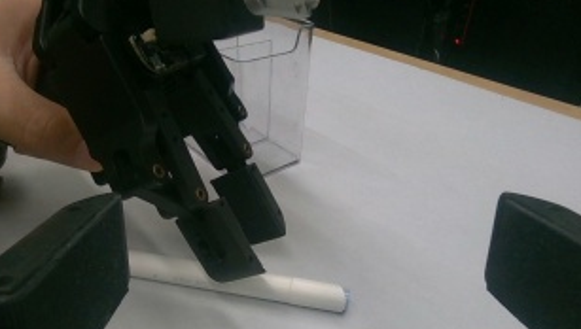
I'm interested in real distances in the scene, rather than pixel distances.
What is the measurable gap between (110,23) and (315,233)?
0.522 ft

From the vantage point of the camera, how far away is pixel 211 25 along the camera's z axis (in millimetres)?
140

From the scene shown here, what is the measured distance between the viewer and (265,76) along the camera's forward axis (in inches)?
10.45

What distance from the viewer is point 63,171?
0.927 feet

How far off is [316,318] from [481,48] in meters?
1.760

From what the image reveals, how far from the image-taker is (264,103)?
10.78 inches

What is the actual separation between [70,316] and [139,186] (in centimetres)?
7.2

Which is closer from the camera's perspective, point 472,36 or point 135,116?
point 135,116

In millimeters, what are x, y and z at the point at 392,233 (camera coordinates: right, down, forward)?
(61, 42, 252)

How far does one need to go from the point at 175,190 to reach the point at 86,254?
78mm

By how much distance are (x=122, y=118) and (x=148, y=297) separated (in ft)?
0.334

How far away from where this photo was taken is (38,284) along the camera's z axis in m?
0.060

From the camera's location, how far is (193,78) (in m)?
0.188

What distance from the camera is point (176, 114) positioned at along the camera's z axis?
0.648ft

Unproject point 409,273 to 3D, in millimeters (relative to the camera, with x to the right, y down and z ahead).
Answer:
(64, 59, 225)

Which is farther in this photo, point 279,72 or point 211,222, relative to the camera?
point 279,72

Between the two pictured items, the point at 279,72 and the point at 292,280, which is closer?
the point at 292,280

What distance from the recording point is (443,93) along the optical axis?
46.9 cm

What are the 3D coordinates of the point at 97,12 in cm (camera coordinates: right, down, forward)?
(-6.5, -5.1, 13.6)

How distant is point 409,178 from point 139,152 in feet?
0.730

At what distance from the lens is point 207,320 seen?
187 millimetres

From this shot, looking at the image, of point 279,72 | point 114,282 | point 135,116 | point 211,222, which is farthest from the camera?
point 279,72

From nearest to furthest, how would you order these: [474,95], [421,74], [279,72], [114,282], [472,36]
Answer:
[114,282], [279,72], [474,95], [421,74], [472,36]
